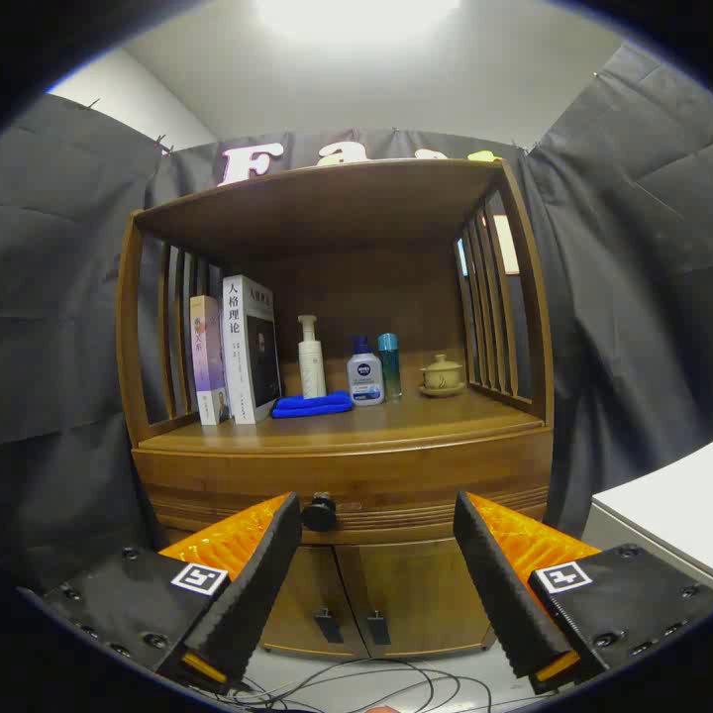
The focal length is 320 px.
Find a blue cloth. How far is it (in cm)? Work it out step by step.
Pixel: (293, 407)
Endpoints: (274, 409), (350, 400)
Apparent size = sqrt((350 - 274)^2 + (409 - 400)^2) = 77 px
Real size: about 13.0 cm
Distance = focal length * real size / apparent size = 320 * 13.0 / 77 = 54.0 cm
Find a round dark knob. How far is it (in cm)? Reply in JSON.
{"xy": [320, 511], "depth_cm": 30.5}
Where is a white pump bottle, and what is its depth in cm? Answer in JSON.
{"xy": [311, 348], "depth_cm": 58.2}
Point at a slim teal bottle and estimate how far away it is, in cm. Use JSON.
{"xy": [386, 343], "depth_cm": 59.0}
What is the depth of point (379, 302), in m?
0.686
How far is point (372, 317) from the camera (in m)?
0.687
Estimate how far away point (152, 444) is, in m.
0.346
